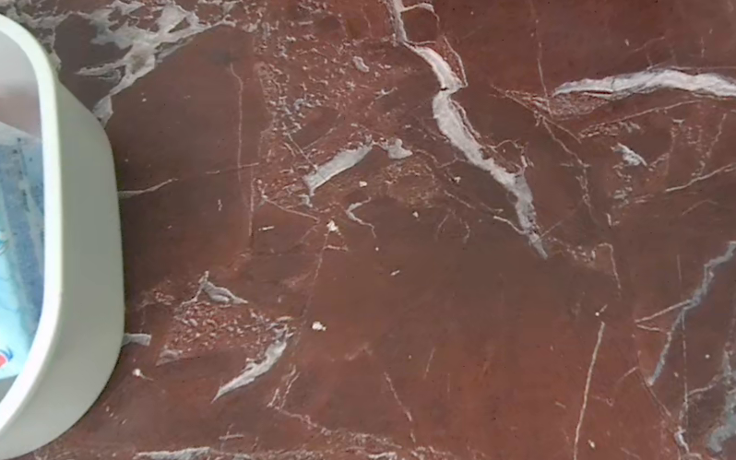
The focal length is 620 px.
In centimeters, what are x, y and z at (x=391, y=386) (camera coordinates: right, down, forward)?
(1.2, 5.8, 26.3)

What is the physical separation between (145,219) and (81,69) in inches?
3.36

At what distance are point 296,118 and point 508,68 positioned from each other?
0.340 feet

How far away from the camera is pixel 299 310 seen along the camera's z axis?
27.9cm

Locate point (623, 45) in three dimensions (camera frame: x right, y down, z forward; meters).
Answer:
(0.125, -0.084, 0.279)

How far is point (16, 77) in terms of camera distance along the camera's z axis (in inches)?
11.38

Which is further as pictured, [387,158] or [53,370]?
[387,158]

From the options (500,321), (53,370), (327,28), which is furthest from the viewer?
(327,28)

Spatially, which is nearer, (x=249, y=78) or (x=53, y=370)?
(x=53, y=370)

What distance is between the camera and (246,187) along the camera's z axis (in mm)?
297

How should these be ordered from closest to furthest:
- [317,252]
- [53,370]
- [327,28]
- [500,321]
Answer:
[53,370], [500,321], [317,252], [327,28]

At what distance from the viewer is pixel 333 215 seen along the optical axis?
0.287 m

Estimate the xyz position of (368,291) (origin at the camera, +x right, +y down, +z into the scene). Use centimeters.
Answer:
(0.3, 2.3, 27.5)

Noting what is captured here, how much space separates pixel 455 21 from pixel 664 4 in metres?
0.106

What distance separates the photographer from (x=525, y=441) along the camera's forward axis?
248 mm

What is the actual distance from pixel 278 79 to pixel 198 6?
0.061m

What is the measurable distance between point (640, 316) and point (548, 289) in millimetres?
40

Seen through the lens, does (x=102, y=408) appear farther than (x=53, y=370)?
Yes

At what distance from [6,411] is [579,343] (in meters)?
0.198

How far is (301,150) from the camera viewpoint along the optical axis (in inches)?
11.69

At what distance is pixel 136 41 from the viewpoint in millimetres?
329

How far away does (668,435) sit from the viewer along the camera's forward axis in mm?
237

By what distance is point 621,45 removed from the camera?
0.916 ft
